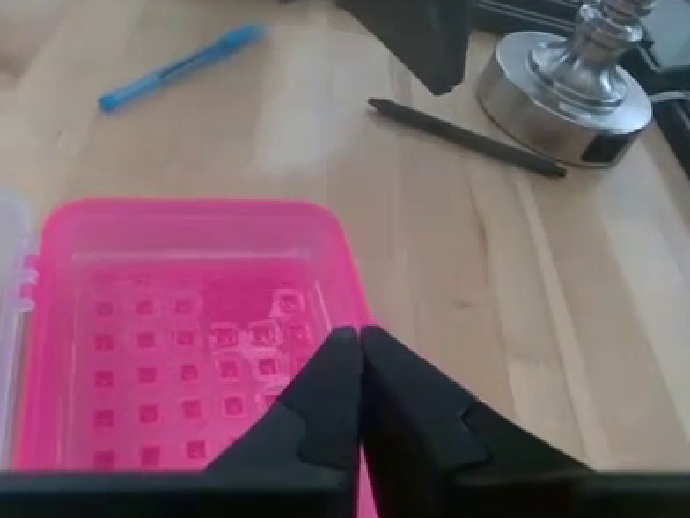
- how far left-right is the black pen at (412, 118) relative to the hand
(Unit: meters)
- Right 0.061 meters.
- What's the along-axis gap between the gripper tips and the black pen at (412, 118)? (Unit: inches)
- 12.3 inches.
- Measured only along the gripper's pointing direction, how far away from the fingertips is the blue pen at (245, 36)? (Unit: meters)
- 0.354 meters.
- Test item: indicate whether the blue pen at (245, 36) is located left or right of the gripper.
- Left.
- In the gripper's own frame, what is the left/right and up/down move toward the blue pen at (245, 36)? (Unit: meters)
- Left 0.058 meters and up 0.067 meters.
